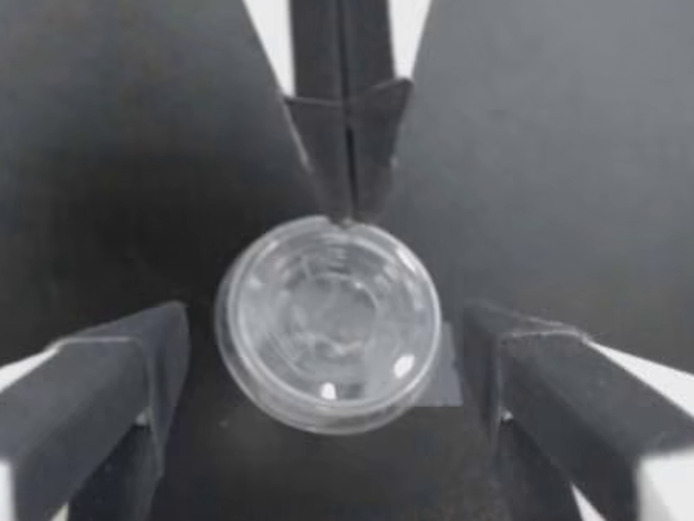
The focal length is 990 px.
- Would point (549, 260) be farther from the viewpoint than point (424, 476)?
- Yes.
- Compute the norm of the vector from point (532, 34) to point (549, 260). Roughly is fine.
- 7 cm.
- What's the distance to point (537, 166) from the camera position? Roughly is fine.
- 26 cm.
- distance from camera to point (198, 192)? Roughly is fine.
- 24 cm.
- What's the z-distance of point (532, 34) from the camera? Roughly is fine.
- 28 cm.
